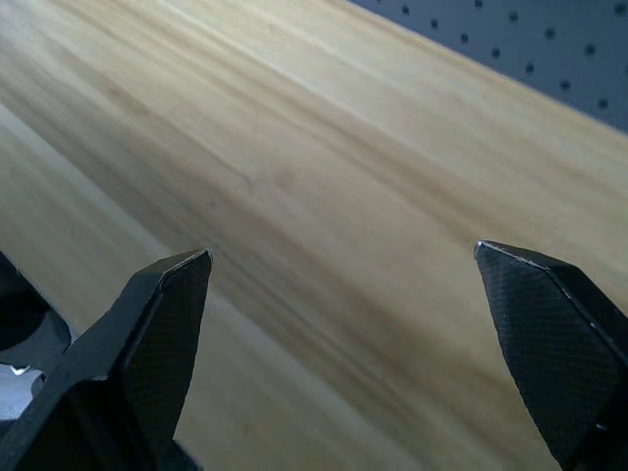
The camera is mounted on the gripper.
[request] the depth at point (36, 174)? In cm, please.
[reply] It's about 21.5 cm away.
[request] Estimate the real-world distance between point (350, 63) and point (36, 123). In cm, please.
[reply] Best guess: 20.5 cm.
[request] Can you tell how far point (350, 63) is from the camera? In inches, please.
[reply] Roughly 10.6 in.
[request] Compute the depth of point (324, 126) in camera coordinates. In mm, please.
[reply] The depth is 235 mm.
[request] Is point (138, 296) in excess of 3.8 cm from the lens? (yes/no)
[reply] Yes.
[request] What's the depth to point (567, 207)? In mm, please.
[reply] I'd estimate 200 mm.
